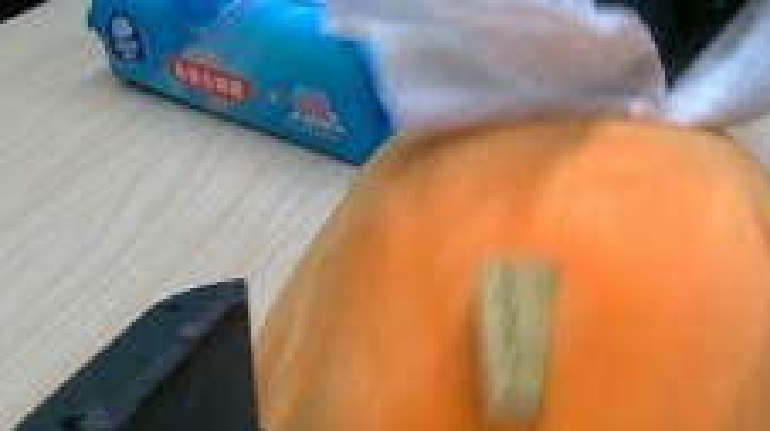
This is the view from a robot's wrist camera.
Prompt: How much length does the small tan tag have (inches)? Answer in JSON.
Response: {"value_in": 0.9}

